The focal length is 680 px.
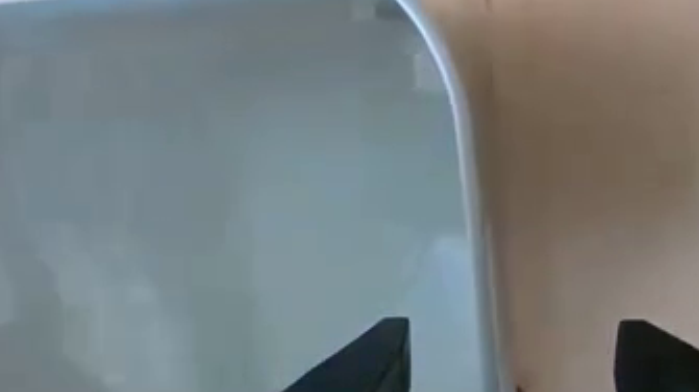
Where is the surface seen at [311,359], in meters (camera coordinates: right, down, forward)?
(-0.009, 0.042, 0.176)

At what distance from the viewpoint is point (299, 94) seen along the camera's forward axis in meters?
0.161

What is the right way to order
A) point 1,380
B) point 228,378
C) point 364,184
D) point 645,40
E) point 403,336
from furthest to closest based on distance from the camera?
point 1,380 > point 228,378 > point 364,184 > point 645,40 > point 403,336

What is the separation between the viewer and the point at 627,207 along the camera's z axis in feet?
0.476

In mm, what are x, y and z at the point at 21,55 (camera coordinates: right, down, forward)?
(-78, -34, 180)

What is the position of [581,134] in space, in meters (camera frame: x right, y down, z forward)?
(0.051, -0.014, 0.145)

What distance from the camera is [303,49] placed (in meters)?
0.158

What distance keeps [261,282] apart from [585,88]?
92 millimetres

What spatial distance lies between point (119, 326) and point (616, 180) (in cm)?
13.4

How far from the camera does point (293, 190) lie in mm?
167

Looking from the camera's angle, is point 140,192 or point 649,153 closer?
point 649,153

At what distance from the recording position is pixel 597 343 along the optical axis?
0.155 metres

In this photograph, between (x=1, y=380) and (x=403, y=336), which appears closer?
(x=403, y=336)

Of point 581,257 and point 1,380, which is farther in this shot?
point 1,380

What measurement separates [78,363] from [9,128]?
0.065 metres

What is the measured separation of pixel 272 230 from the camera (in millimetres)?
171

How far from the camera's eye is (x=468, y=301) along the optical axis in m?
0.159

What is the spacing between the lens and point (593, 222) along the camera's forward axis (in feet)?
0.485

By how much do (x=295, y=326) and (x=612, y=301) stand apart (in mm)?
79

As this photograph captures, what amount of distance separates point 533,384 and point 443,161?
0.060 metres

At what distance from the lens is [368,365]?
85 millimetres

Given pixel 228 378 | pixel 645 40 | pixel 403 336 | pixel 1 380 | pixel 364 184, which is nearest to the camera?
pixel 403 336

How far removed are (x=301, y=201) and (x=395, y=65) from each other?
0.040 meters
